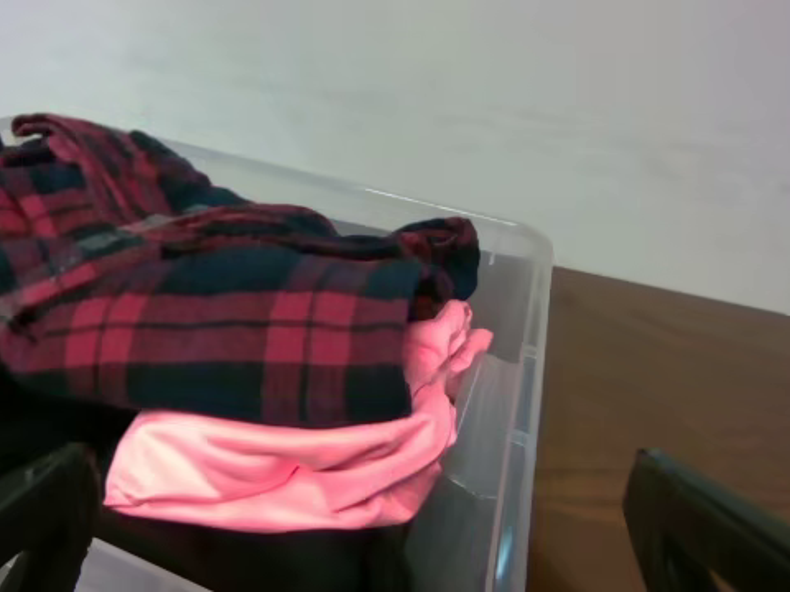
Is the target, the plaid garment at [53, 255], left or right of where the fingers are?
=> left
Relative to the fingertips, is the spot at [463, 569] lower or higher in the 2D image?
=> lower
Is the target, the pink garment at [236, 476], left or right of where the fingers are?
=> left
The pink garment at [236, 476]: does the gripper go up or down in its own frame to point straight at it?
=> down
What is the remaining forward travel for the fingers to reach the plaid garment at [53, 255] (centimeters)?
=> 15.2
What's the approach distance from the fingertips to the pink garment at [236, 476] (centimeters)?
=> 6.9
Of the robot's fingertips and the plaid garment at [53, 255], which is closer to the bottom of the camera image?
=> the robot's fingertips
